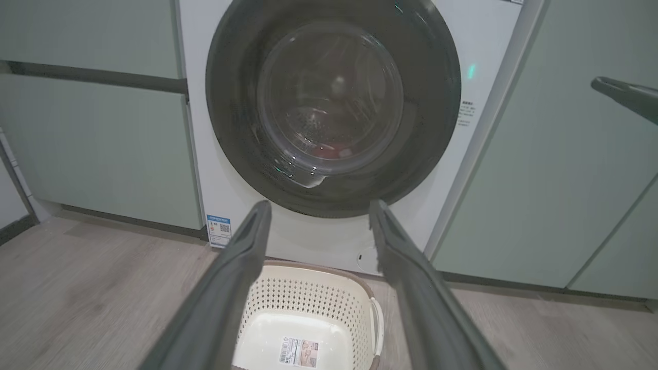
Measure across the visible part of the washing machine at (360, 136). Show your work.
Real span ≈ 60.4 cm
Opposite edges: (192, 136), (471, 136)
Span in the image = 471 - 192 = 279 px
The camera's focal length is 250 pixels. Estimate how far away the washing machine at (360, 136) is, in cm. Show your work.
Distance from the camera = focal length * real span / span in the image = 250 * 60.4 / 279 = 54.1 cm
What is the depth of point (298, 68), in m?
0.498
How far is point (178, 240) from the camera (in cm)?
80.7
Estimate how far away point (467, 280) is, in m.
0.740
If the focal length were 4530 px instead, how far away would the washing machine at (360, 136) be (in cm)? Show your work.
Distance from the camera = focal length * real span / span in the image = 4530 * 60.4 / 279 = 980.7 cm
